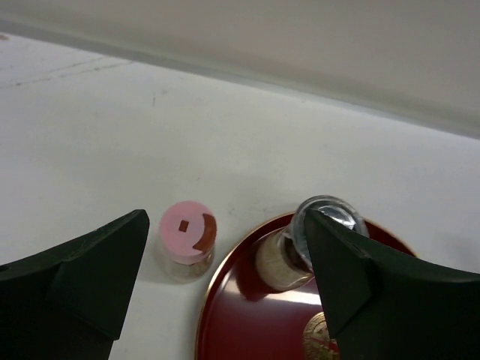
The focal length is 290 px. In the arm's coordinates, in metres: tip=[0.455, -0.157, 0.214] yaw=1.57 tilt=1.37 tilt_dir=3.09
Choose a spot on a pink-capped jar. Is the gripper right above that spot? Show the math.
Pink-capped jar: at (187, 224)
Going straight down, the gripper lands at: (198, 269)
Error right in the image ≈ -0.014 m
Error up in the image ≈ 0.026 m
Image right, in the arm's axes = (cos(yaw), sin(yaw)) = (cos(1.57), sin(1.57)) = (0.001, 1.000)
Image up, in the arm's axes = (-sin(yaw), cos(yaw)) = (-1.000, 0.001)
Move = error right · image right + error up · image up = -0.014 · (0.001, 1.000) + 0.026 · (-1.000, 0.001) = (-0.026, -0.014) m
Goal = tip + move = (0.455, -0.157) + (-0.026, -0.014) = (0.429, -0.171) m
Length of the move = √((-0.026)² + (-0.014)²) = 0.030 m
Lined up (within 0.02 m)? 0.030 ≥ 0.02, so no
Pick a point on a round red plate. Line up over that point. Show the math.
Round red plate: at (250, 322)
Going straight down, the gripper lands at: (198, 269)
Error right in the image ≈ 0.064 m
Error up in the image ≈ -0.041 m
Image right, in the arm's axes = (cos(yaw), sin(yaw)) = (cos(1.57), sin(1.57)) = (0.001, 1.000)
Image up, in the arm's axes = (-sin(yaw), cos(yaw)) = (-1.000, 0.001)
Move = error right · image right + error up · image up = 0.064 · (0.001, 1.000) + (-0.041) · (-1.000, 0.001) = (0.041, 0.064) m
Goal = tip + move = (0.455, -0.157) + (0.041, 0.064) = (0.496, -0.093) m
Length of the move = √(0.041² + 0.064²) = 0.076 m
Lined up already (within 0.02 m)? 0.076 ≥ 0.02, so no
